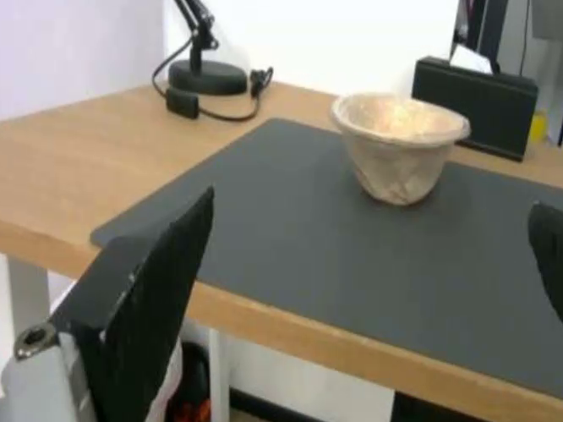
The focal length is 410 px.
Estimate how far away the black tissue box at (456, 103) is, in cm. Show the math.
True size ≈ 19.5 cm
Edge pixels: (412, 93), (531, 121)
Size in pixels = √((531 − 412)² + (121 − 93)²) = 122 px
Distance = focal length × true size / size in pixels = 410 × 19.5 / 122 = 65.5 cm
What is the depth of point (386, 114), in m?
0.545
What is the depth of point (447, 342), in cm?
28.7
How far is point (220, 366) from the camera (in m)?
1.113
